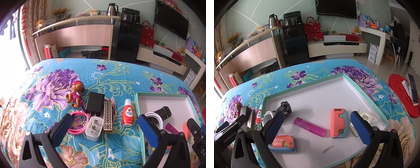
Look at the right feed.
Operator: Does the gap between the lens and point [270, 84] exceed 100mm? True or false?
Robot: true
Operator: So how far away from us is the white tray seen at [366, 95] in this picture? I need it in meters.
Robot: 0.189m
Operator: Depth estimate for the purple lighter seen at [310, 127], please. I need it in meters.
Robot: 0.160m
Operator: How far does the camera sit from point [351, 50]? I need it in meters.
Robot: 1.386m
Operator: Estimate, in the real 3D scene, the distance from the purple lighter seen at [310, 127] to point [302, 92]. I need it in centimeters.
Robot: 12.6cm
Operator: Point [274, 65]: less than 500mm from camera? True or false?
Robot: false
